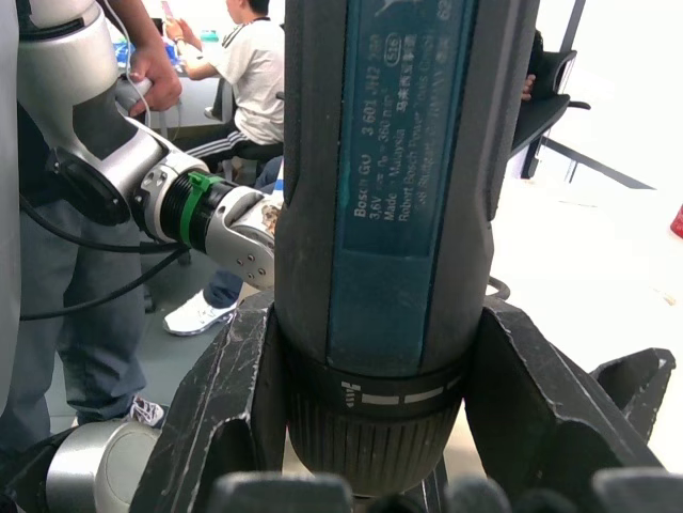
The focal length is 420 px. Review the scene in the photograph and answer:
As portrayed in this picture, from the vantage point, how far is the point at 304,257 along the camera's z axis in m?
0.064

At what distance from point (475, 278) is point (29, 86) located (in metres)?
0.286

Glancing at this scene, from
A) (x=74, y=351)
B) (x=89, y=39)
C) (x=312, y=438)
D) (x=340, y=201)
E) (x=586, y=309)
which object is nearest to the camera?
(x=340, y=201)

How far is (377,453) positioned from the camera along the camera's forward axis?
79 millimetres

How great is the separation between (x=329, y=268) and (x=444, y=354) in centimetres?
2.4

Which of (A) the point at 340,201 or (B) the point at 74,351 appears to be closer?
(A) the point at 340,201

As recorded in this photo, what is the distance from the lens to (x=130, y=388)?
90.9 cm

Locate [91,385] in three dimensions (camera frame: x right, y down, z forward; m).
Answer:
(-0.506, 0.267, 0.833)

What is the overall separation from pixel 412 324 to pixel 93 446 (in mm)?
324

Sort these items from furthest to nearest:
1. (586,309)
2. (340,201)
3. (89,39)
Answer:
(586,309) > (89,39) > (340,201)

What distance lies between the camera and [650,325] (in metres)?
0.360

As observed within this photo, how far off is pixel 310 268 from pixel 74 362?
3.077ft

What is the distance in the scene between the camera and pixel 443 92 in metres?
0.055

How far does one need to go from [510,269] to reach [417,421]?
1.272 feet

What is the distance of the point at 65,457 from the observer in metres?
0.291

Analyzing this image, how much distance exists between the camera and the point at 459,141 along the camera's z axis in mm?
57

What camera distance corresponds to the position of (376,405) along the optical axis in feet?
0.234

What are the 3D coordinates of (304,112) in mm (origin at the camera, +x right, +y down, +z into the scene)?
(-6, -20, 60)

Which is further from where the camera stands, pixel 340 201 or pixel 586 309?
pixel 586 309

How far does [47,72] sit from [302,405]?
0.854ft

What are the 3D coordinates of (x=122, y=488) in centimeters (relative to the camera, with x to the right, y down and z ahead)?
(-15.6, 16.7, 29.2)

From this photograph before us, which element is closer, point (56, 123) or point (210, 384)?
point (210, 384)

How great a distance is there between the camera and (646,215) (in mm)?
605
